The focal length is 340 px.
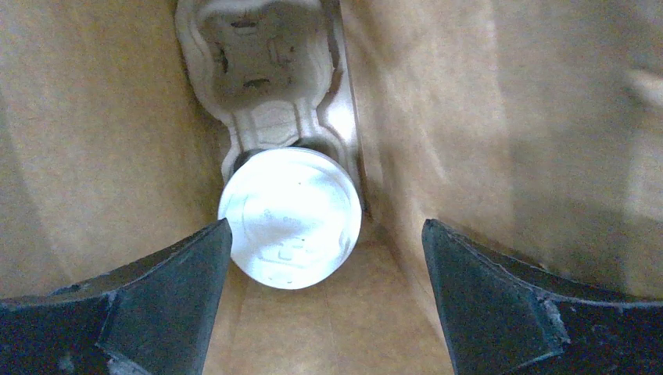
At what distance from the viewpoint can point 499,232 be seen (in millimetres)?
112

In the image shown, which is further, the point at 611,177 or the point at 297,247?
the point at 297,247

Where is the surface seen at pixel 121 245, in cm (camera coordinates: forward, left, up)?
(13.8, 8.6, -2.4)

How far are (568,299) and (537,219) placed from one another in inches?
1.49

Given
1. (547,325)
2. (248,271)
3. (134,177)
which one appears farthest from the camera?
(248,271)

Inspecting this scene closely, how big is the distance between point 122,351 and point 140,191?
4.02 inches

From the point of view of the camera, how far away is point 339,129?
0.900 ft

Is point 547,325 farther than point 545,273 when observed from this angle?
No

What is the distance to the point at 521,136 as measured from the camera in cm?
9.3

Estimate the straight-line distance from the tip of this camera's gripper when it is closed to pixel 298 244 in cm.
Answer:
6.7

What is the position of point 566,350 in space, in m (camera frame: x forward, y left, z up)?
(0.060, -0.043, -0.029)

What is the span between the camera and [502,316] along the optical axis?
0.081m

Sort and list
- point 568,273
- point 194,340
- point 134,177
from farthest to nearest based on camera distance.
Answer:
1. point 134,177
2. point 194,340
3. point 568,273

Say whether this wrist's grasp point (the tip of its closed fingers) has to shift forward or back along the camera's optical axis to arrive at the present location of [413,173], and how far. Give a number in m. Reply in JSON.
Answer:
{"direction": "forward", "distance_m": 0.024}

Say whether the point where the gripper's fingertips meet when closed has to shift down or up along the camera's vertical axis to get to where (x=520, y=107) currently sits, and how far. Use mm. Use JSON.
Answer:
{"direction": "up", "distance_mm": 39}

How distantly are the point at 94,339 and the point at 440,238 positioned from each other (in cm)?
10.7

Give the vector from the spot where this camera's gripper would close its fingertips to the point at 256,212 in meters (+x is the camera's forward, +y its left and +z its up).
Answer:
(0.054, 0.043, 0.003)

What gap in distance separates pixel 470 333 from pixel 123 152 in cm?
15.3

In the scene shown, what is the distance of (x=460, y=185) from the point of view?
12.9cm

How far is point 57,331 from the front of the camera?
55 millimetres

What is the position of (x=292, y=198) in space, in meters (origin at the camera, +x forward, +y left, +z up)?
(0.204, 0.023, -0.006)

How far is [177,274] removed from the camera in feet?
0.318

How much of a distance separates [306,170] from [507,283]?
5.34 inches

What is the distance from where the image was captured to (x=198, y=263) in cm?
11.2

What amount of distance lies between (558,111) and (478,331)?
0.202 ft

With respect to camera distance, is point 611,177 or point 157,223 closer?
point 611,177

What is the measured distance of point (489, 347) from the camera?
3.46 inches
